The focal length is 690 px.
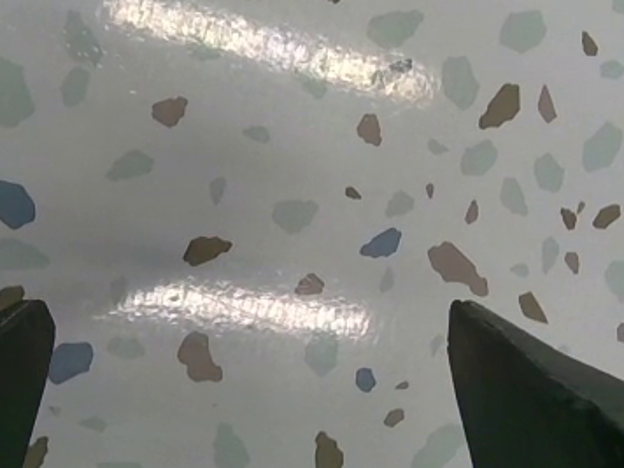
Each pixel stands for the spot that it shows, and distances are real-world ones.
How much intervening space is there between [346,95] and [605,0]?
11.0 centimetres

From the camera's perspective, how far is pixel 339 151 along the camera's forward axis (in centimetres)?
22.5

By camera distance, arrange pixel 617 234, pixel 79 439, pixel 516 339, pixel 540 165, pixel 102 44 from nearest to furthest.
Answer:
pixel 516 339 → pixel 102 44 → pixel 79 439 → pixel 540 165 → pixel 617 234

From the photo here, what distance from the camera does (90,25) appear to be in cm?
18.8

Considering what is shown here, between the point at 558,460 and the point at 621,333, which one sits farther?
the point at 621,333

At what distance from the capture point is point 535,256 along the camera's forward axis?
0.263 m

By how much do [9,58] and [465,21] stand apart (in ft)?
0.480

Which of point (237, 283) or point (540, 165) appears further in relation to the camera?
point (540, 165)

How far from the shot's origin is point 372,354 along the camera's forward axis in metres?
0.245

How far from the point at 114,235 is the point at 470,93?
130mm

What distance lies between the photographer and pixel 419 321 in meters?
0.250

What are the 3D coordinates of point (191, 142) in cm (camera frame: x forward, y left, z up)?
(20.6, 3.7, 2.8)

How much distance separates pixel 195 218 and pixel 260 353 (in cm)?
5.2

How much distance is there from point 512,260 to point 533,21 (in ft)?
0.285

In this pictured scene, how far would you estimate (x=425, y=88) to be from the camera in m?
0.231

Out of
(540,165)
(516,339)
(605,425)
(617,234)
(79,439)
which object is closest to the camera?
(605,425)

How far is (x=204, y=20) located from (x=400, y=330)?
126mm

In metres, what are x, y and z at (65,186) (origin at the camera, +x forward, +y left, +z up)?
(0.195, 0.072, 0.014)

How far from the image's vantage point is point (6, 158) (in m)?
0.187

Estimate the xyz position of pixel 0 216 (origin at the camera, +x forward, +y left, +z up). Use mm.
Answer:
(190, 89, 5)

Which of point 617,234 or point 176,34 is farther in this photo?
point 617,234

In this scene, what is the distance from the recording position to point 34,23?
18.3 centimetres

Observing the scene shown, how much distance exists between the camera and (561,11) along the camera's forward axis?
0.804 feet
